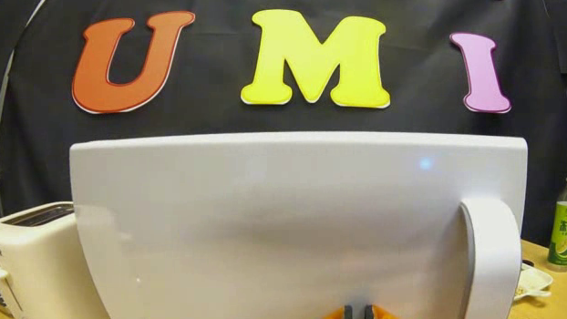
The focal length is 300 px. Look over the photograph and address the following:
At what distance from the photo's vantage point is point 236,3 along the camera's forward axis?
2.089ft

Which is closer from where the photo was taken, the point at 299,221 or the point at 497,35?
the point at 299,221

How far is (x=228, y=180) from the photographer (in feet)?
0.48

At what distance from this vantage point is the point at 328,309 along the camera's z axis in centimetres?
13.6

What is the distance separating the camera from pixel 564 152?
612 mm

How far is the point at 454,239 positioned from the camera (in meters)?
0.12

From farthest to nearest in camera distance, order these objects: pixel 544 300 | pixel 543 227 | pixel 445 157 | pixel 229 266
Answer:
pixel 543 227 > pixel 544 300 > pixel 229 266 > pixel 445 157

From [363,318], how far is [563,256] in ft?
1.52

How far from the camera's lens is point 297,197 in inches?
5.45

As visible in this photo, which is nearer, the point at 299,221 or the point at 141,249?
the point at 299,221

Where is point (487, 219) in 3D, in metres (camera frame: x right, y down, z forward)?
(0.090, 0.030, 0.105)

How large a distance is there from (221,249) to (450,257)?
4.77 inches

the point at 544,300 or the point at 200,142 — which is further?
the point at 544,300

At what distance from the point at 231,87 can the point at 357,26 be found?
350mm

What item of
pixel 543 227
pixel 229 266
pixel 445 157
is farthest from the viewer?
pixel 543 227

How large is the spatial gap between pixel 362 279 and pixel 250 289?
0.06 m

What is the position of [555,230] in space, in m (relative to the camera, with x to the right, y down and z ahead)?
(0.452, 0.132, 0.319)

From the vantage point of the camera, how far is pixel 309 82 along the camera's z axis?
0.63 m

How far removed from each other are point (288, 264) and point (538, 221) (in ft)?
2.87

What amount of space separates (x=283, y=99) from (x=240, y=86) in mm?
104

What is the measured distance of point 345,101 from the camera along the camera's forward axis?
0.63 metres

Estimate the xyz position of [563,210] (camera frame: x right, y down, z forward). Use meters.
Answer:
(0.450, 0.087, 0.304)

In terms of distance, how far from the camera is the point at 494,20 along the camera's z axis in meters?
0.65
